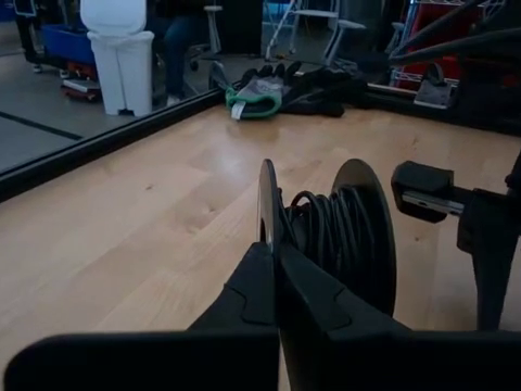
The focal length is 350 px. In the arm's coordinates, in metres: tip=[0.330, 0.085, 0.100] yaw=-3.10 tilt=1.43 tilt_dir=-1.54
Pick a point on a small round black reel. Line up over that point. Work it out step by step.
Small round black reel: pixel (335, 234)
Where the gripper would land: below the picture
Gap right in the picture ≈ 0.023 m
Gap up in the picture ≈ 0.019 m
Picture right, in the arm's axes = (cos(yaw), sin(yaw)) = (cos(-3.10), sin(-3.10)) = (-0.999, -0.042)
Picture up, in the arm's axes = (-sin(yaw), cos(yaw)) = (0.042, -0.999)
Move = gap right × picture right + gap up × picture up = 0.023 × (-0.999, -0.042) + 0.019 × (0.042, -0.999) = (-0.022, -0.020) m
Target = tip + move = (0.330, 0.085) + (-0.022, -0.020) = (0.308, 0.065) m
Length of the move = √((-0.022)² + (-0.020)²) = 0.030 m
Lined up before the move (within 0.02 m)? 0.030 ≥ 0.02, so no
